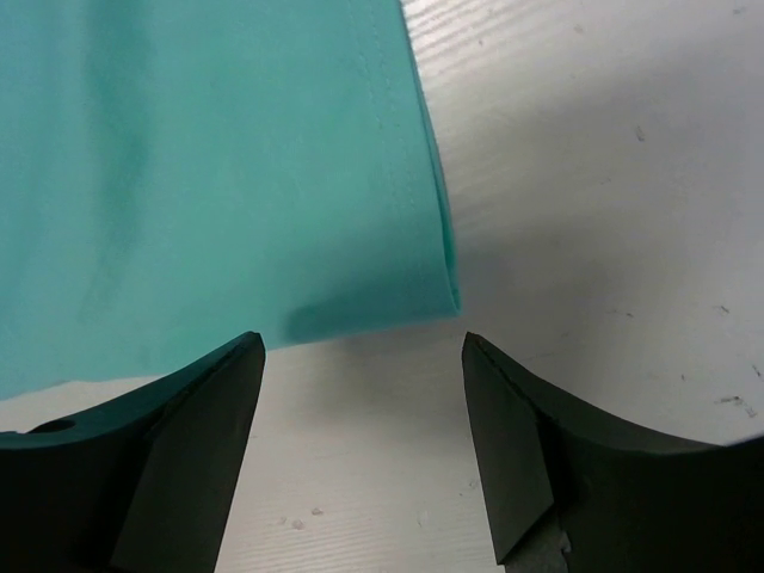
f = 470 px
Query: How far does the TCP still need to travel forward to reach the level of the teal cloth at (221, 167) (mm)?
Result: 55mm
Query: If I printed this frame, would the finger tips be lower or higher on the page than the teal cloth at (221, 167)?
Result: lower
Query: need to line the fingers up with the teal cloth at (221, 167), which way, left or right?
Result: left
